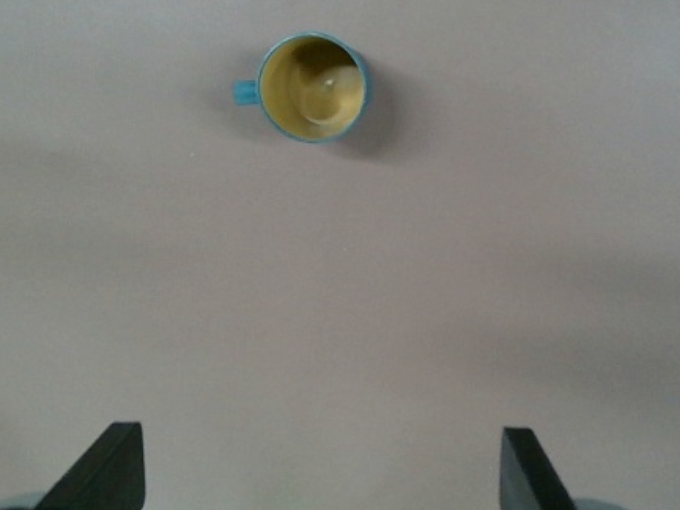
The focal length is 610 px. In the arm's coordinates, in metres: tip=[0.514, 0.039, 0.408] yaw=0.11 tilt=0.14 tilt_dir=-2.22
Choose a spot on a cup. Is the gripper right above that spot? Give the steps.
Cup: at (312, 85)
Where the gripper would land: (392, 188)
Error right in the picture ≈ -0.072 m
Error up in the picture ≈ 0.093 m
Picture right, in the arm's axes = (cos(yaw), sin(yaw)) = (cos(0.11), sin(0.11)) = (0.994, 0.110)
Picture up, in the arm's axes = (-sin(yaw), cos(yaw)) = (-0.110, 0.994)
Move = error right × picture right + error up × picture up = -0.072 × (0.994, 0.110) + 0.093 × (-0.110, 0.994) = (-0.082, 0.085) m
Target = tip + move = (0.514, 0.039) + (-0.082, 0.085) = (0.432, 0.124) m
Length of the move = √((-0.082)² + 0.085²) = 0.118 m
Lined up (within 0.02 m)? 0.118 ≥ 0.02, so no
